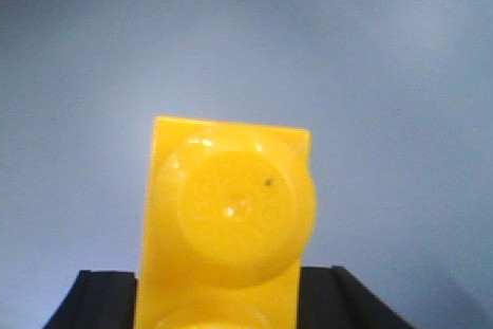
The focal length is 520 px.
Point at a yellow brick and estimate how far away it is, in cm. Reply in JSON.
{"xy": [227, 238], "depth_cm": 9.6}
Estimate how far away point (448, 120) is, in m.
1.268
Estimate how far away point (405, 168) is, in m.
1.208
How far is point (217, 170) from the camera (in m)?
0.097
